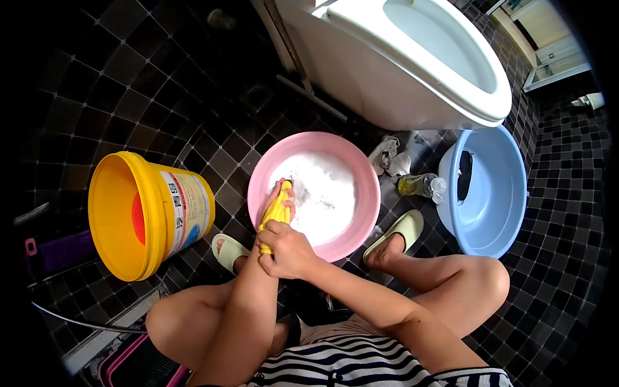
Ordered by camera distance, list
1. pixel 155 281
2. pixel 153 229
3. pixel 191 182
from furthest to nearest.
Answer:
1. pixel 155 281
2. pixel 191 182
3. pixel 153 229

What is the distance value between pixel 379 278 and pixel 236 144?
2.280 ft

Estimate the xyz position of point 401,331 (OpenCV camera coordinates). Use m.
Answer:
(0.138, 0.221, 0.242)

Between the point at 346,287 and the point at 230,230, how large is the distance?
65.7cm

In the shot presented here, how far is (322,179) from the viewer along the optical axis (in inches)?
23.77

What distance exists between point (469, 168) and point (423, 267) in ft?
1.877

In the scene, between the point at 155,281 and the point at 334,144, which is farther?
the point at 155,281

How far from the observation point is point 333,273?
12.76 inches

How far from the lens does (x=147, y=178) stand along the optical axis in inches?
11.70

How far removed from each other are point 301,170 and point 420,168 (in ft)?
1.452

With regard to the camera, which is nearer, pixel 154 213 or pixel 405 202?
pixel 154 213

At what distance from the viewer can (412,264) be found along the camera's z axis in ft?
1.418

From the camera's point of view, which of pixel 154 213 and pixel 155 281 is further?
pixel 155 281

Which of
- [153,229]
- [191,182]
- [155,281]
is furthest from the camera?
[155,281]

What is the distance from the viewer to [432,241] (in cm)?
67.6

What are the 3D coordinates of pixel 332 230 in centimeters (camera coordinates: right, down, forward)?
(5.6, 11.2, 62.6)

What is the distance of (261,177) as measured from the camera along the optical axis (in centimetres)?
51.7

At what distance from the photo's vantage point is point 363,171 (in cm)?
55.4

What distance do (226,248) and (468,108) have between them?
29.33 inches

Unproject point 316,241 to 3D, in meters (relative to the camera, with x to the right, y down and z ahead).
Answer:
(0.004, 0.150, 0.621)

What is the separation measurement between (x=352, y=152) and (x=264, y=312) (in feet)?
1.472

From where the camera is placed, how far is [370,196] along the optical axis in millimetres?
553

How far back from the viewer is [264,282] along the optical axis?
0.331m
